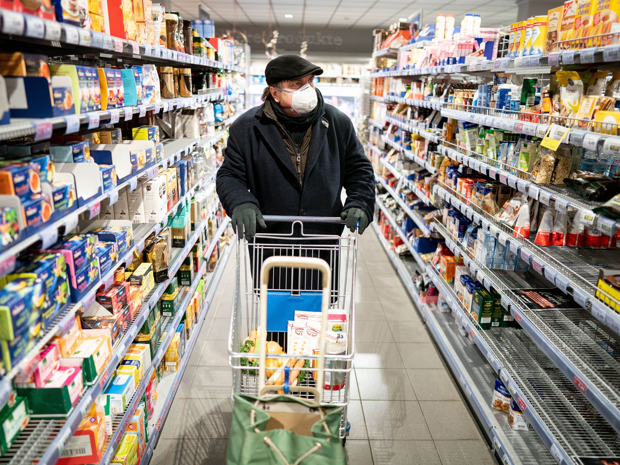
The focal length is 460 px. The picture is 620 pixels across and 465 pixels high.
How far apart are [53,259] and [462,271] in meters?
2.95

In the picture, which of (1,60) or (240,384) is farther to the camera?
(240,384)

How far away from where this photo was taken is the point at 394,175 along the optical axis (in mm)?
6344

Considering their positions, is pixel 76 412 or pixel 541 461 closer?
pixel 76 412

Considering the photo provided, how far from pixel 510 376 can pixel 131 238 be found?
2264mm

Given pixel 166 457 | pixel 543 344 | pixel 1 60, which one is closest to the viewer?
pixel 1 60

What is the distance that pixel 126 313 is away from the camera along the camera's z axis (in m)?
2.43

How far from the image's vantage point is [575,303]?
2.68m

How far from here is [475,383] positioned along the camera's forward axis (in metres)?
3.16

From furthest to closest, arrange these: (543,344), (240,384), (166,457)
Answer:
1. (166,457)
2. (543,344)
3. (240,384)

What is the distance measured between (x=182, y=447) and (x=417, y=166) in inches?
166

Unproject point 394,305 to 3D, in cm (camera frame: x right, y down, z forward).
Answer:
(87, 75, 471)

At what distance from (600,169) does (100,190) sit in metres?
2.72

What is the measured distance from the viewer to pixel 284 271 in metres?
2.57

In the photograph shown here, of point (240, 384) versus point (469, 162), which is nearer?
point (240, 384)

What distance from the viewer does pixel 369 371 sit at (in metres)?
3.54

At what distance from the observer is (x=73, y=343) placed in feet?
6.35

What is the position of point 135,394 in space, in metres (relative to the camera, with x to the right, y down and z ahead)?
(-0.93, 0.86, 2.45)

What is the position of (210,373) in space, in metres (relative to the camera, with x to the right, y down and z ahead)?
(-0.75, 1.06, 3.47)

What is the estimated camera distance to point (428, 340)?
13.2 ft

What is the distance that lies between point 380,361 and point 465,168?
1.76m

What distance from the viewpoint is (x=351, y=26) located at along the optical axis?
1205 centimetres

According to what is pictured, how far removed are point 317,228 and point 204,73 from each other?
2948mm
